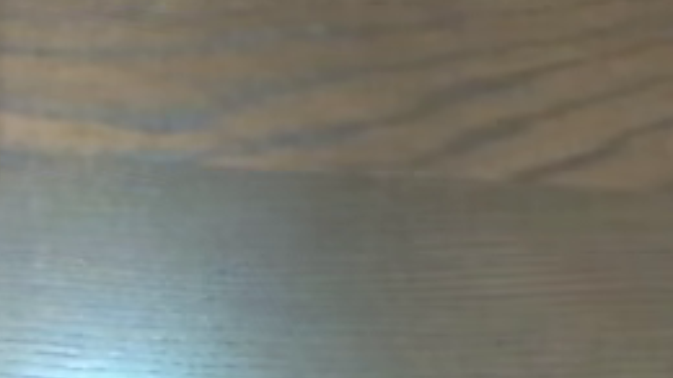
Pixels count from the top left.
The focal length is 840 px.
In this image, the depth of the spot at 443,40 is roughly 38.3 cm.
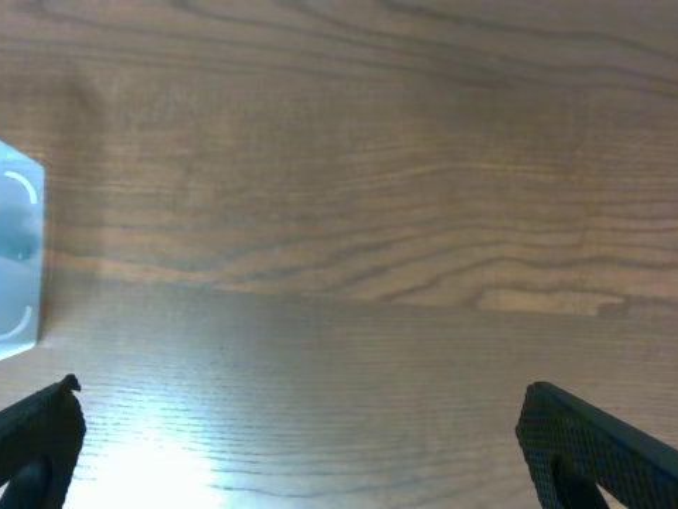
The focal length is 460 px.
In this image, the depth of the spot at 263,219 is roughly 39.1 cm.
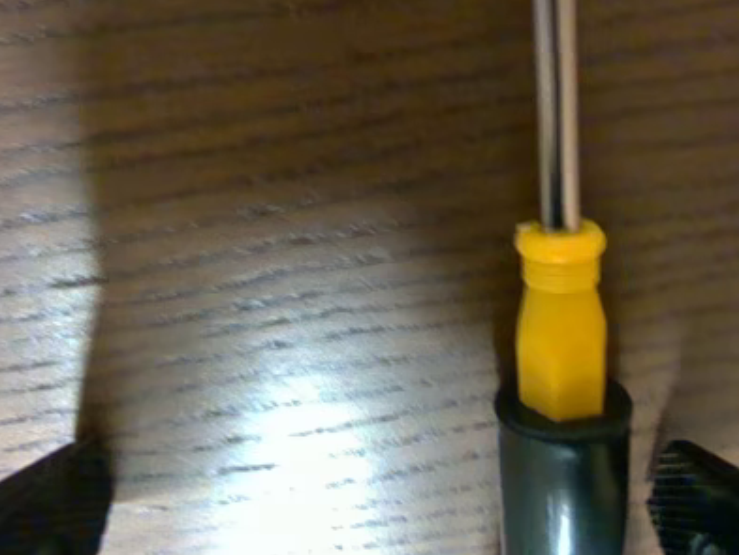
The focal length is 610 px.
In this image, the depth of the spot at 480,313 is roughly 8.5 cm.
